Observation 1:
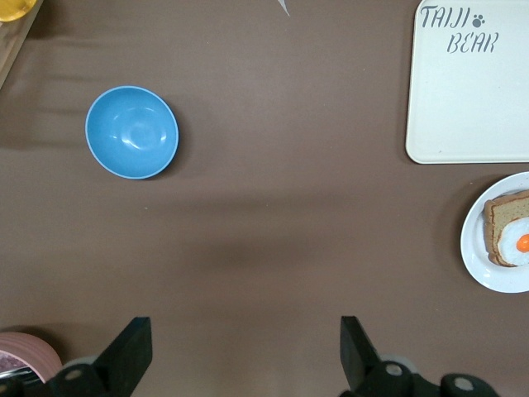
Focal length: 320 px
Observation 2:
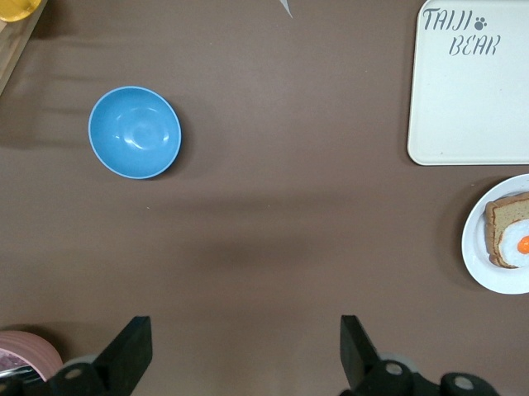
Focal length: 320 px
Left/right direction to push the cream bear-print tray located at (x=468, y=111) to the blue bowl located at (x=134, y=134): left.
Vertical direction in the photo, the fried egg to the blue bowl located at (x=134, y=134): up.
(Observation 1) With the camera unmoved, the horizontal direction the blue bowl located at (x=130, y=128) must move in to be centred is right.
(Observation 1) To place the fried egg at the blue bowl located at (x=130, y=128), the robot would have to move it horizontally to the left in the image.
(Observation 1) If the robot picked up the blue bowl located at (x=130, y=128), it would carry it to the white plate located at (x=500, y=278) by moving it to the right in the frame.
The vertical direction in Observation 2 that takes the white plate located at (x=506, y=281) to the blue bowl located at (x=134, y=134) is up.
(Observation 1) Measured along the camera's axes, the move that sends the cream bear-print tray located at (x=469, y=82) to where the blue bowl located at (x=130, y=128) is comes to 0.55 meters left, 0.08 meters down and 0.02 meters back.
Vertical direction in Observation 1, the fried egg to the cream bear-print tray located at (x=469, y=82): up.
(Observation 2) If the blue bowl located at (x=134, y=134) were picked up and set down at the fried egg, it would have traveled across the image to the right.
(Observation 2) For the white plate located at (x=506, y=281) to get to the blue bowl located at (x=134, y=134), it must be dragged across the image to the left.
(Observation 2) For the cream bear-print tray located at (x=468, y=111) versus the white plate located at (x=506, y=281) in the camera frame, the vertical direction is up.
